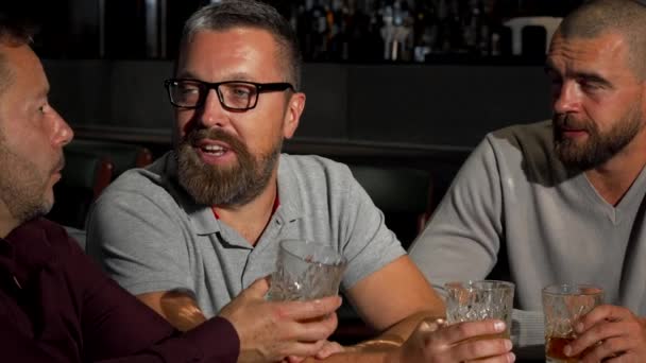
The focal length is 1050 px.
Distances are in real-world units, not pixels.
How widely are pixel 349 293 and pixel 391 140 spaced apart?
9.08 ft

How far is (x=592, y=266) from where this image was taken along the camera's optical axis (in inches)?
97.3

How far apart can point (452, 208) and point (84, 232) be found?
88 cm

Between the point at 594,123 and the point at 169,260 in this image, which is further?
the point at 594,123

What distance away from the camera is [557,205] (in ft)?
8.20

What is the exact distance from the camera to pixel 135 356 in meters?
1.51

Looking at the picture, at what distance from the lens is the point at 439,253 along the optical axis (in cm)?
248

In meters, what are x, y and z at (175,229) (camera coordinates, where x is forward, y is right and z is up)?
(1.93, -0.27, -0.09)

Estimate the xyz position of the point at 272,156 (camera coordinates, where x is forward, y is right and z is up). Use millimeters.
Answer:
(2031, -98, 48)

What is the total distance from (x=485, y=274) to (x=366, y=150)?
90.5 inches

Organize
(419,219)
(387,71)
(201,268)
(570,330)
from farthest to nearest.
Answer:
(387,71) → (419,219) → (201,268) → (570,330)

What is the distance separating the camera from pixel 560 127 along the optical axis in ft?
7.80

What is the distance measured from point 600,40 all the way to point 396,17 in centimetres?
356

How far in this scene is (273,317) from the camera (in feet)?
4.98

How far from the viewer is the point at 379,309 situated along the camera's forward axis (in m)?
2.11

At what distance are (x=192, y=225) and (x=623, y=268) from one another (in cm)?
108

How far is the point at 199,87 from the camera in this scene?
6.33ft

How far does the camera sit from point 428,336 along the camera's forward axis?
1.60 metres

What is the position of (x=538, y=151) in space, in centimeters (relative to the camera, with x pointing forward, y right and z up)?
(255, 52, 7)

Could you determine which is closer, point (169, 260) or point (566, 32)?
point (169, 260)

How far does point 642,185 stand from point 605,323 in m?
0.90

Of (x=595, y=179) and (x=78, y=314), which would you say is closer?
(x=78, y=314)

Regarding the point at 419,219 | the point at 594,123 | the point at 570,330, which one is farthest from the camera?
the point at 419,219
